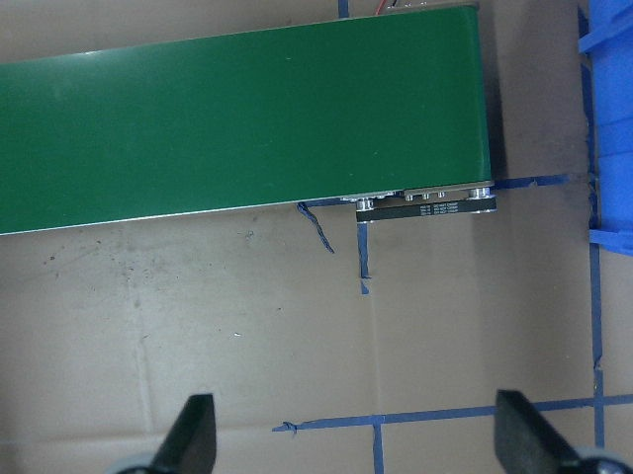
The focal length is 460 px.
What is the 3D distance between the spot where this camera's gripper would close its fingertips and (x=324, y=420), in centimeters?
36.5

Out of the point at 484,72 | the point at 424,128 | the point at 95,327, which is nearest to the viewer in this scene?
the point at 424,128

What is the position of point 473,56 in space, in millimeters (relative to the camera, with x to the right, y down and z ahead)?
(132, -155, 394)

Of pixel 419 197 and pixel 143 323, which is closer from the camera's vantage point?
pixel 419 197

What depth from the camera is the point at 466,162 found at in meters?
0.400

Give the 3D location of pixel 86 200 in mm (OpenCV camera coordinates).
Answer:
(-207, -32, 410)

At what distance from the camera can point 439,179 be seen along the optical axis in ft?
1.314

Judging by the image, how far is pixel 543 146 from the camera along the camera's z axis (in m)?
0.468

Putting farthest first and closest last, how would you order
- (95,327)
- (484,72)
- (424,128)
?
(95,327) > (484,72) > (424,128)

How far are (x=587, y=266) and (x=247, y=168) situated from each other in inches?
14.22

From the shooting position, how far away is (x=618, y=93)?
1.379ft

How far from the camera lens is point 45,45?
18.49 inches

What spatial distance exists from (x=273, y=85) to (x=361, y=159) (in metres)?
0.100

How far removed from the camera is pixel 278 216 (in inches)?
18.88

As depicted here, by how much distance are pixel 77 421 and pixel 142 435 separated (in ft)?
0.242

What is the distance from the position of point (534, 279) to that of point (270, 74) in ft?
1.099

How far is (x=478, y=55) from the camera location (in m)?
0.395

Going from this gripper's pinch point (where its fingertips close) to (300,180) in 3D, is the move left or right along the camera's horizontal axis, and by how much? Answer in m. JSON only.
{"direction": "left", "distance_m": 0.028}

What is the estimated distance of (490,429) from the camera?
0.493m

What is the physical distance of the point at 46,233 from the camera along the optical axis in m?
0.486

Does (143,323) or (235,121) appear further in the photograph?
(143,323)

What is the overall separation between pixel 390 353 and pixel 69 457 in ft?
1.221

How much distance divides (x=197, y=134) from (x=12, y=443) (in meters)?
0.409

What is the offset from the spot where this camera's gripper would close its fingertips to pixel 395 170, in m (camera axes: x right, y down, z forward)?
(0.055, -0.116, 0.241)

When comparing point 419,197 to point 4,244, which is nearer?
point 419,197

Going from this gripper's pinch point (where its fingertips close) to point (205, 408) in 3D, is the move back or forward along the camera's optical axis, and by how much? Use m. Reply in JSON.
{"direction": "back", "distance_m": 0.025}

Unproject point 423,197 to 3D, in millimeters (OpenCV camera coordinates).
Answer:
(93, -35, 406)
